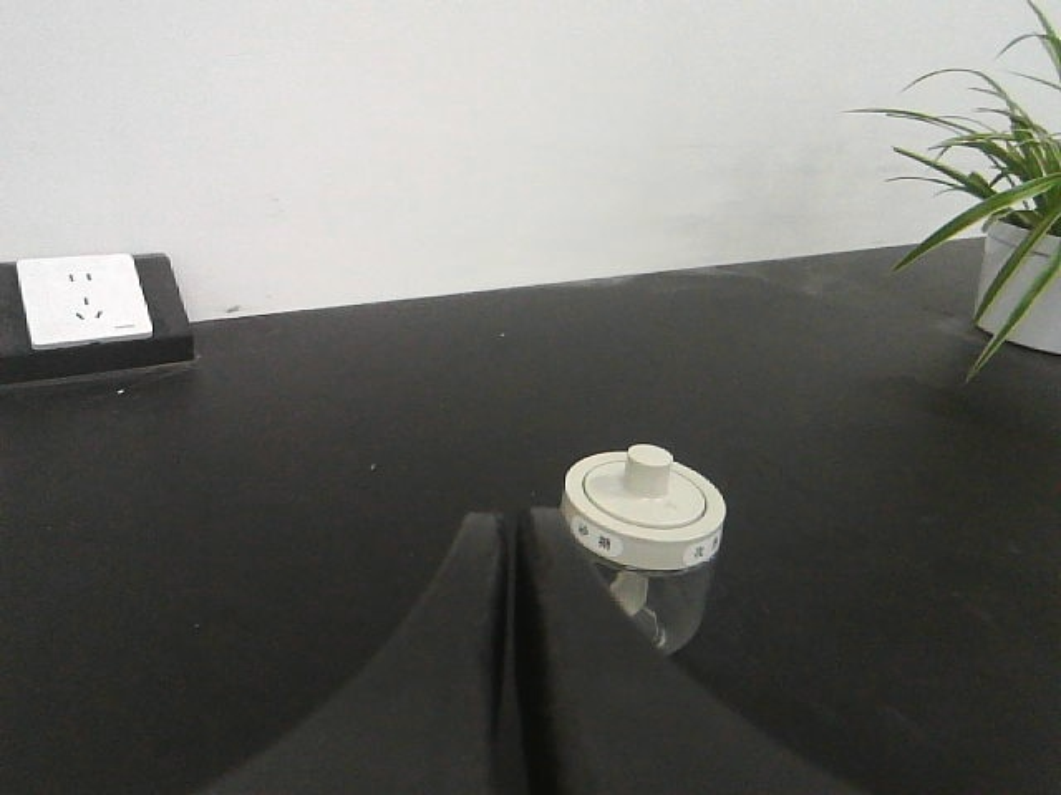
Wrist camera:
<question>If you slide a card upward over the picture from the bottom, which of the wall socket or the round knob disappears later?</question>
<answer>the wall socket</answer>
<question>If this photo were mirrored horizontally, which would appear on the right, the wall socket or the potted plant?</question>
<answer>the wall socket</answer>
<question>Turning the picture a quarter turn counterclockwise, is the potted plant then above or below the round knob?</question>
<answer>above</answer>
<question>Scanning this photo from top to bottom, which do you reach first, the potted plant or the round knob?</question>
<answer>the potted plant</answer>
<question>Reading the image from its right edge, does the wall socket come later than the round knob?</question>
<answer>yes</answer>
